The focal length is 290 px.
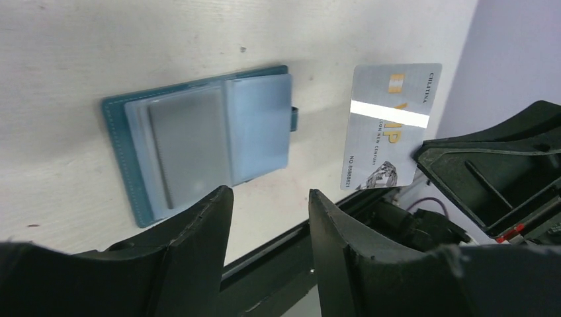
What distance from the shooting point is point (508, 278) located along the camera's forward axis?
3.0 cm

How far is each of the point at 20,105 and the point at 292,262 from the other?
346 millimetres

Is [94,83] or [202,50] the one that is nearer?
[94,83]

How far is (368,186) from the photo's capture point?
0.197 m

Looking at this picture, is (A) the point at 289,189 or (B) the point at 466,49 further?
(B) the point at 466,49

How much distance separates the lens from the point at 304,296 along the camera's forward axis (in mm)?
481

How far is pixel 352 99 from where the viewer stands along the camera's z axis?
165 millimetres

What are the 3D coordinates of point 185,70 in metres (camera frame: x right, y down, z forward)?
(-0.067, -0.066, 0.204)

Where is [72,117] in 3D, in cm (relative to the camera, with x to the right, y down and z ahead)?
(-12.2, -2.6, 16.7)

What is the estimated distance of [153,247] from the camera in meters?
0.072

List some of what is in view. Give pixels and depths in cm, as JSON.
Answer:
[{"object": "open card holder", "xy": [198, 142], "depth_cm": 21.9}, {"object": "silver credit card", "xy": [389, 125], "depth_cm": 17.8}]

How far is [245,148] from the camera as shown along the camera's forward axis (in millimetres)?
255

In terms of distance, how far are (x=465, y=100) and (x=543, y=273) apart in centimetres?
74.3

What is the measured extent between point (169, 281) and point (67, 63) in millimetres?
152

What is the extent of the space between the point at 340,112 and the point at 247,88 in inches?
6.58

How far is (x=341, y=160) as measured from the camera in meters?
0.407

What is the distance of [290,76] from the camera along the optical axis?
0.810 feet

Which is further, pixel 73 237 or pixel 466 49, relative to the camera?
pixel 466 49
